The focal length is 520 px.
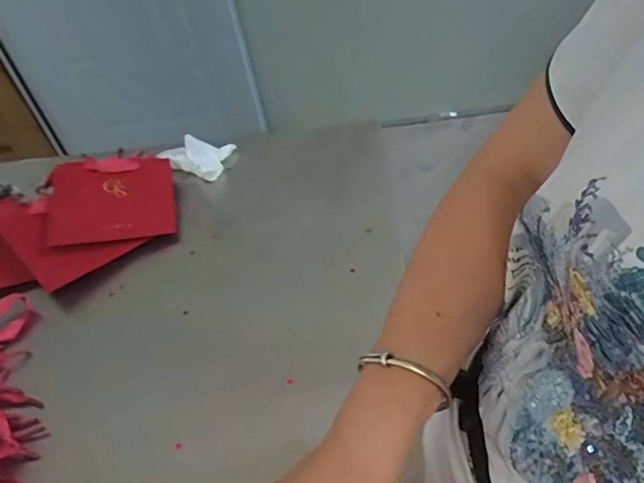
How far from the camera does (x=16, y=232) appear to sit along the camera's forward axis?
621mm

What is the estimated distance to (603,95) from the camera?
229 millimetres

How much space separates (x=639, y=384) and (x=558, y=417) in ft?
0.17

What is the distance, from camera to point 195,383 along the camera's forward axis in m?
0.65

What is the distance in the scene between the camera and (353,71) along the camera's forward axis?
1.742 feet

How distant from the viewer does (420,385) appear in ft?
0.91

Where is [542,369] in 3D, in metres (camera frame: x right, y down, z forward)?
(0.112, 0.065, 0.258)

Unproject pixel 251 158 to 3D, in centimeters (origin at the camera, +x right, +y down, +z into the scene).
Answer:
(-10.2, -12.1, 76.3)

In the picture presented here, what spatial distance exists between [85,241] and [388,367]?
1.519ft

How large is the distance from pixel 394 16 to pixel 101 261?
418 mm

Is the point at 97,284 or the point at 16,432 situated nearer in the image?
the point at 16,432

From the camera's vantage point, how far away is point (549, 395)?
0.804 feet

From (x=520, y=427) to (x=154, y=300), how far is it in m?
0.47

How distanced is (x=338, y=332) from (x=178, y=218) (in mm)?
252

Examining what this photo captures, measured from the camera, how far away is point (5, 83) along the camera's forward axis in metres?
1.90

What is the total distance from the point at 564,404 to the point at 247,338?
474 millimetres

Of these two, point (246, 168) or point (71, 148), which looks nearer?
point (246, 168)

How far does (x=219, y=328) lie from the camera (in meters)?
0.65

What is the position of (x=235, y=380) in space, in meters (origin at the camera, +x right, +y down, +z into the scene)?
(-0.109, 0.176, 0.663)

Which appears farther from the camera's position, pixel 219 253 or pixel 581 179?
pixel 219 253

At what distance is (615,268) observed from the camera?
18.8cm

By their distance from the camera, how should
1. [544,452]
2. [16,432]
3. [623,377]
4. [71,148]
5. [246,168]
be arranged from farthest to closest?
1. [71,148]
2. [246,168]
3. [16,432]
4. [544,452]
5. [623,377]

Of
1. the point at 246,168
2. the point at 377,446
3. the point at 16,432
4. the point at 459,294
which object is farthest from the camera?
the point at 246,168
